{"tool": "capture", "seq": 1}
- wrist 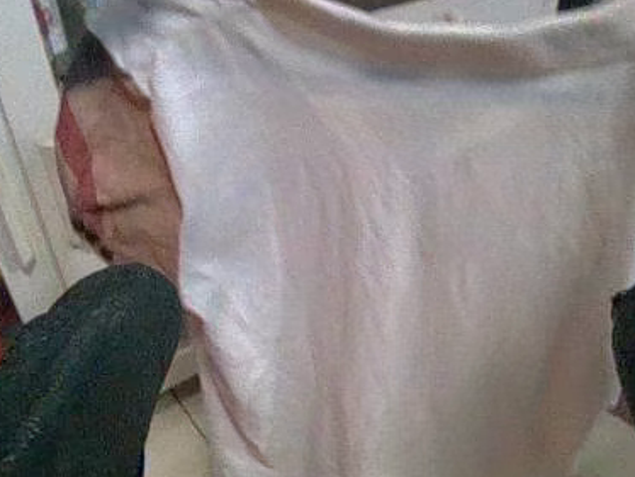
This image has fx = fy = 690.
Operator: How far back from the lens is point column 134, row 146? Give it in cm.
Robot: Roughly 39.2 cm.
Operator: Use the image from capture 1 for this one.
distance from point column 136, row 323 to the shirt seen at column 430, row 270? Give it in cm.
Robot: My estimate is 32.3 cm.
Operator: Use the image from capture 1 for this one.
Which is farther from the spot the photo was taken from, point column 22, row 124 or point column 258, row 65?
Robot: My answer is point column 22, row 124.
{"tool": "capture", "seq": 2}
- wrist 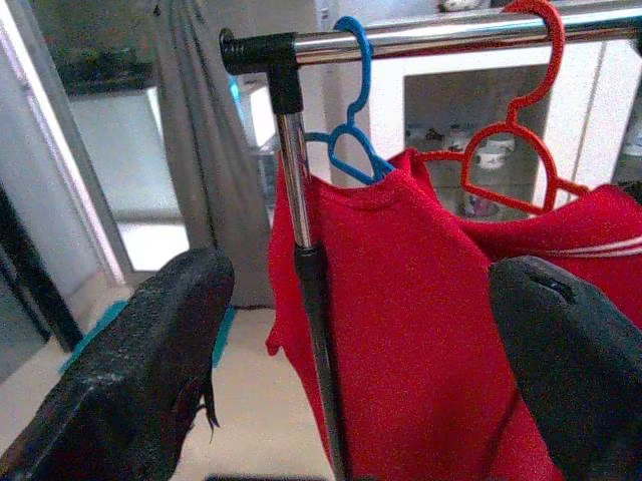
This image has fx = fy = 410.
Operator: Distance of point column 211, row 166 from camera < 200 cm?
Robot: Yes.
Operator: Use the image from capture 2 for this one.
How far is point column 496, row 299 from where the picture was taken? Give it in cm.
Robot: Approximately 9.8 cm.
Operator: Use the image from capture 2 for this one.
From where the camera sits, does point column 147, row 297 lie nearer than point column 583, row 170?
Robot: Yes.
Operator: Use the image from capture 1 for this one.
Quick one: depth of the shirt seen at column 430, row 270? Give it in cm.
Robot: Close to 39.6 cm.
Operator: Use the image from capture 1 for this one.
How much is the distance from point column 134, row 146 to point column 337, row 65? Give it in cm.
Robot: I get 12.7 cm.
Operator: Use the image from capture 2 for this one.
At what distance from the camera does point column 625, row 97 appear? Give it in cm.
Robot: Close to 64.0 cm.
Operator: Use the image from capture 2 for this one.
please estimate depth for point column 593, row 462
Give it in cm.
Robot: 6.7 cm from the camera.
